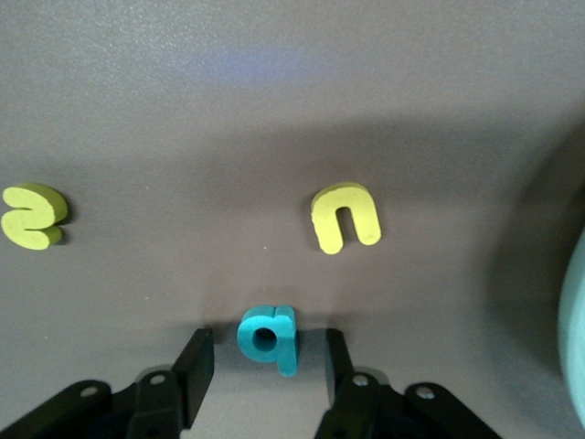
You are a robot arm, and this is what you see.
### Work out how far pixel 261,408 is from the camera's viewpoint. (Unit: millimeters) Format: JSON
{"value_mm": 170}

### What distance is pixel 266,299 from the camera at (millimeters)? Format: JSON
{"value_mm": 150}

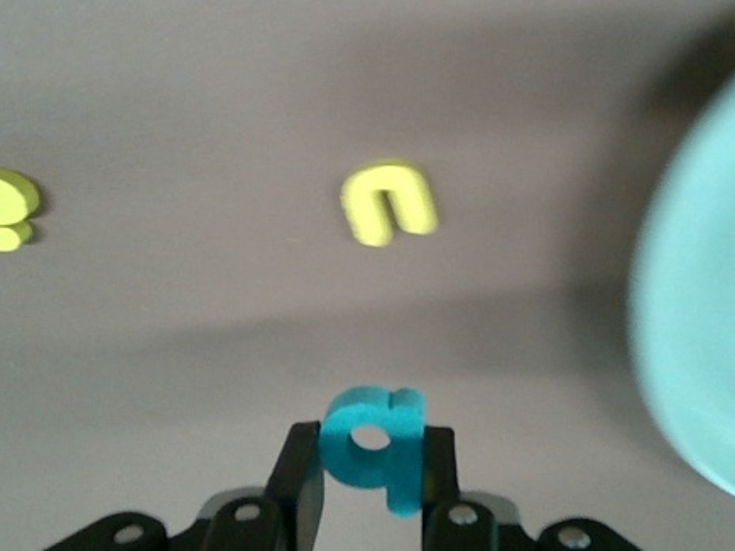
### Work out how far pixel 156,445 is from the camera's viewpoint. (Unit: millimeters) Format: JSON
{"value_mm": 255}

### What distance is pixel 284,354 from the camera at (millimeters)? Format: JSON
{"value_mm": 233}

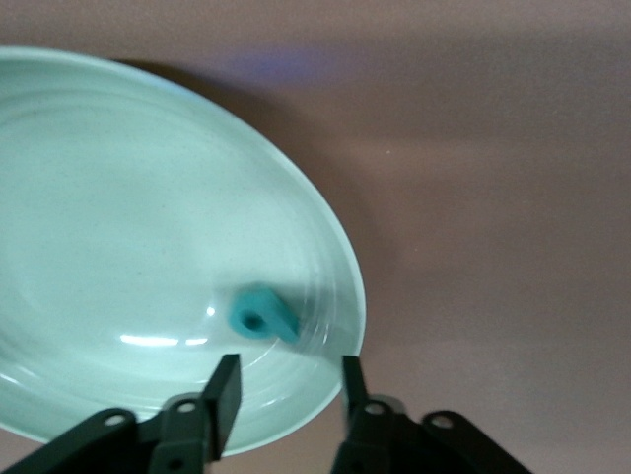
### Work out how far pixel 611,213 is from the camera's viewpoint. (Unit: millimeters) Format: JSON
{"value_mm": 152}

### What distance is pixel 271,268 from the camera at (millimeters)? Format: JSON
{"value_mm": 162}

